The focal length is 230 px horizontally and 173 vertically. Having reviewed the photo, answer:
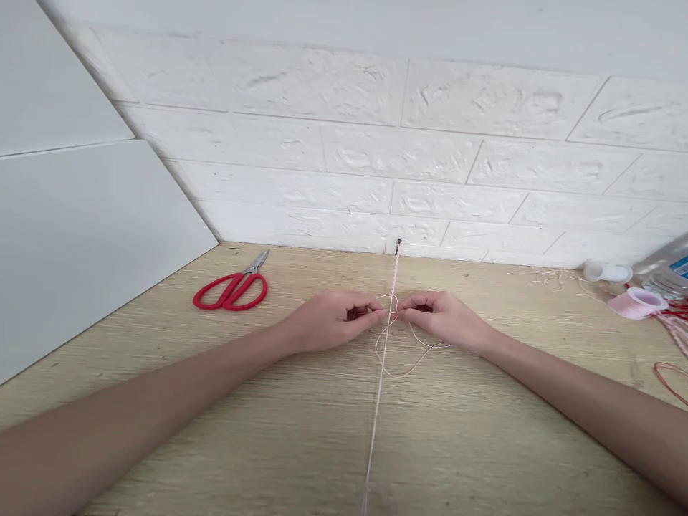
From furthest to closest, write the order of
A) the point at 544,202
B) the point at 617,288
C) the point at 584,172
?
1. the point at 617,288
2. the point at 544,202
3. the point at 584,172

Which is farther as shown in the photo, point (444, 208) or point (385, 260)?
point (385, 260)

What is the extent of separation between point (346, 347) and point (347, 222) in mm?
255

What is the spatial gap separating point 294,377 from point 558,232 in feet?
1.581

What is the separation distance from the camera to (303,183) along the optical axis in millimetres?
355

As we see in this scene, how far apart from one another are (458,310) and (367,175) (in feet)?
0.875

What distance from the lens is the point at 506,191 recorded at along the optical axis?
0.939 ft

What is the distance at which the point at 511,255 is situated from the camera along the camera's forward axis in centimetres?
38.3

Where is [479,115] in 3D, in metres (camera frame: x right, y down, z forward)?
(0.150, -0.211, 0.227)

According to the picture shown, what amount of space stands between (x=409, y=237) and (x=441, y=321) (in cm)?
21.7

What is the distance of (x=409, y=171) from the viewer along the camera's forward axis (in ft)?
0.978

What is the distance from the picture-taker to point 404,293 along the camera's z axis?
0.349m

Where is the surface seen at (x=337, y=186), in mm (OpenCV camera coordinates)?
(-8, -141, 343)

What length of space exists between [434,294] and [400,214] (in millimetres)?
182

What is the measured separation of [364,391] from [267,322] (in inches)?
6.72

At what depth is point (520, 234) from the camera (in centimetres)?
34.0

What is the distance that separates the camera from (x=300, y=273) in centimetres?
41.4

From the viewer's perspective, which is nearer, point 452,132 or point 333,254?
point 452,132

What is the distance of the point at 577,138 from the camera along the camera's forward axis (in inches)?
8.49

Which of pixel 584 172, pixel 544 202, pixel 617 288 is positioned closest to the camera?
pixel 584 172

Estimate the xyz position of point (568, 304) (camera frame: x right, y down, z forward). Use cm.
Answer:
(37.1, 10.4, 30.7)

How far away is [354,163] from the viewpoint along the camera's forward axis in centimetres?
30.9

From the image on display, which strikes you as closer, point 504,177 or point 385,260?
point 504,177
